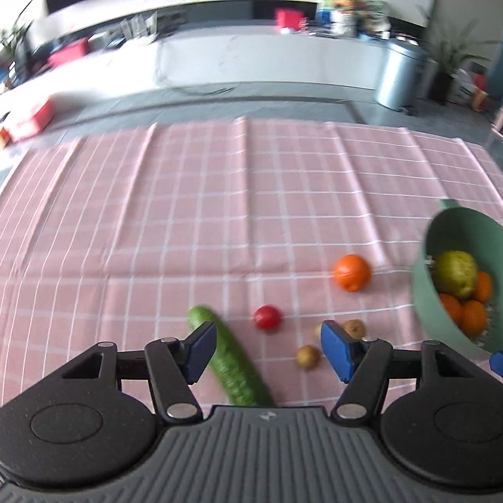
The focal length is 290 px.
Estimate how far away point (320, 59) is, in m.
1.304
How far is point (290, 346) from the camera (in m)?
0.287
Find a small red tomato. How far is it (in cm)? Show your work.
Location: (267, 318)
Endpoints: (254, 311), (280, 324)
Size in the image = sqrt((280 - 254)**2 + (324 - 311)**2) = 29 px
Actual size ~ 2.8 cm
Depth = focal length * actual size / size in the image = 290 * 2.8 / 29 = 28.0 cm
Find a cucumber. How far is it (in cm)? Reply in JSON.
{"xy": [237, 374], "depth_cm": 23.7}
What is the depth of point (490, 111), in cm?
160.4
